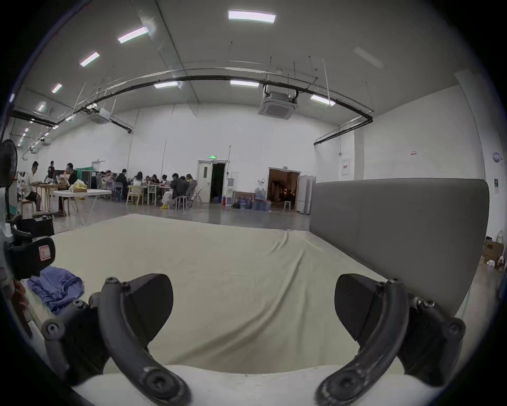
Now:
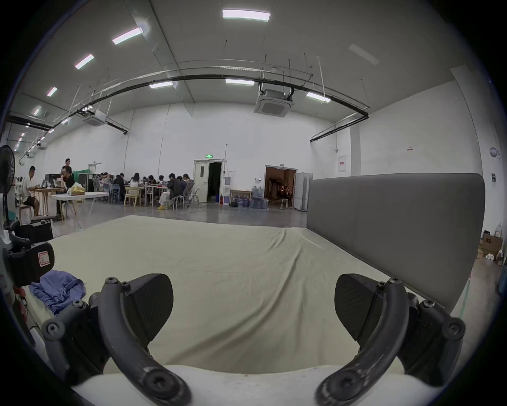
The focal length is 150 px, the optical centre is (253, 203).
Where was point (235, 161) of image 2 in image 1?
[238, 163]
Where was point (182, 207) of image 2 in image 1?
[184, 207]
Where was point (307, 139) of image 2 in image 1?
[311, 142]
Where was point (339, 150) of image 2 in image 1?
[343, 153]
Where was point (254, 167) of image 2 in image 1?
[258, 169]
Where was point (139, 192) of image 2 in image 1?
[142, 191]
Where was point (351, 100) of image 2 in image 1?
[355, 103]
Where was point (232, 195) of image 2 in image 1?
[235, 196]
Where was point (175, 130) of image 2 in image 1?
[179, 130]
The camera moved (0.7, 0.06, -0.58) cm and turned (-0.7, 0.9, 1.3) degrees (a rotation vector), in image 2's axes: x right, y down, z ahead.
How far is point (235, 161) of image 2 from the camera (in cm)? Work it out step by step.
In image 1: (238, 163)
Lens distortion: small
Without the rotation = (238, 163) rotated by (0.7, -0.9, -1.3) degrees = (235, 161)
Shift in x = 235 - 235 = 0 px, too small to triangulate
Depth ≈ 700.9 cm
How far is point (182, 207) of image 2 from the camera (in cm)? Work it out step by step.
In image 1: (184, 207)
Lens distortion: too large to triangulate
Depth ≈ 505.7 cm
